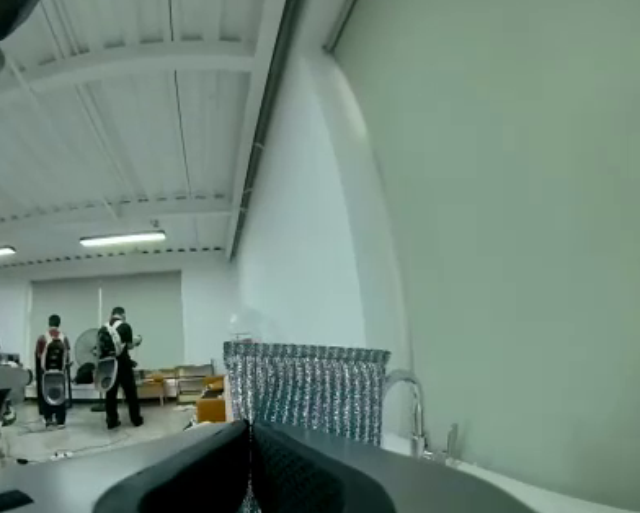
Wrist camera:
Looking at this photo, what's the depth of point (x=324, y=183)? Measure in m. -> About 1.047 meters
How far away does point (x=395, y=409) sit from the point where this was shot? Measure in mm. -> About 719 millimeters
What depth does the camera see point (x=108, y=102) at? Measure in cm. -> About 132.7 centimeters
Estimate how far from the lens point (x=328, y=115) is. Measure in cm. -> About 102.3 centimeters
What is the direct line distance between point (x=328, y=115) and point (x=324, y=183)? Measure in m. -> About 0.295 meters
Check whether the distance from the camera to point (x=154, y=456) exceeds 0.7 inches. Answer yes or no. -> Yes
